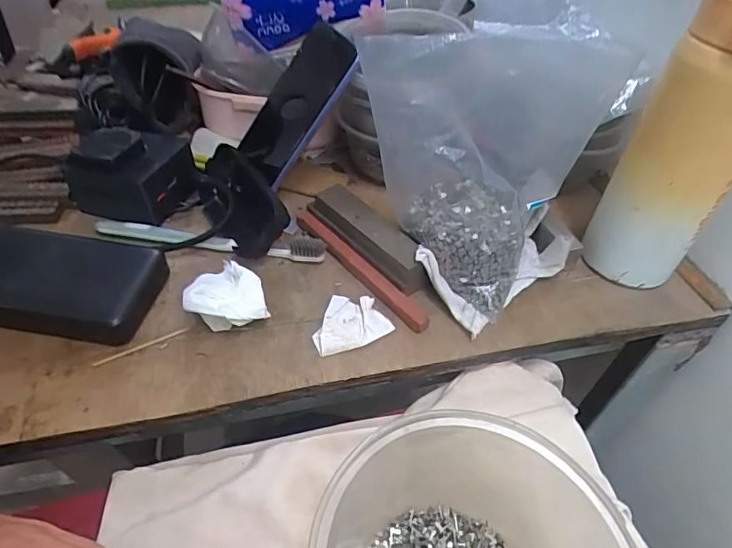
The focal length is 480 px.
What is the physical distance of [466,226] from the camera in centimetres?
34.5

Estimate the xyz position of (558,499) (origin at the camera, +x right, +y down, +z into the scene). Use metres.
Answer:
(0.117, 0.137, 0.294)

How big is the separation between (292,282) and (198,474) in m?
0.15

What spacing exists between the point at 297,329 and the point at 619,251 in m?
0.25

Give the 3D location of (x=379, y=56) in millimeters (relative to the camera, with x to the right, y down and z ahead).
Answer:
(9, -146, 325)

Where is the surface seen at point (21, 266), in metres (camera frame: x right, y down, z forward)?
(-0.239, -0.005, 0.335)

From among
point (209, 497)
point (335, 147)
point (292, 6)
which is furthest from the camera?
point (335, 147)

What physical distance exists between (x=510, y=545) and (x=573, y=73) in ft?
1.33

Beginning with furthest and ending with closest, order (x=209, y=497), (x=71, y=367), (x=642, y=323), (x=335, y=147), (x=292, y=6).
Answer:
(x=335, y=147), (x=292, y=6), (x=642, y=323), (x=71, y=367), (x=209, y=497)

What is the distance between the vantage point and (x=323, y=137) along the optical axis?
468mm

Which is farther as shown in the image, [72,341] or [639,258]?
[639,258]

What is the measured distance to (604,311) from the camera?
0.36 m

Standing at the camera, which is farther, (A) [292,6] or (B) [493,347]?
(A) [292,6]

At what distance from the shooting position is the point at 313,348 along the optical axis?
325 millimetres

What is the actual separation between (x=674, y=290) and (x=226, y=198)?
14.75 inches

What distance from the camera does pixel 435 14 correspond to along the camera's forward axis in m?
0.45

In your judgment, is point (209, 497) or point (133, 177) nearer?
point (209, 497)

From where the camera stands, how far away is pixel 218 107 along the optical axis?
45.6cm

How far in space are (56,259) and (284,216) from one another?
0.16 metres

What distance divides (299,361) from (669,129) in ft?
0.90

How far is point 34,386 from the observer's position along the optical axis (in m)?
0.29

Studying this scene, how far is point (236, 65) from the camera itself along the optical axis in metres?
0.44

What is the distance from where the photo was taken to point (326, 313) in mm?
336
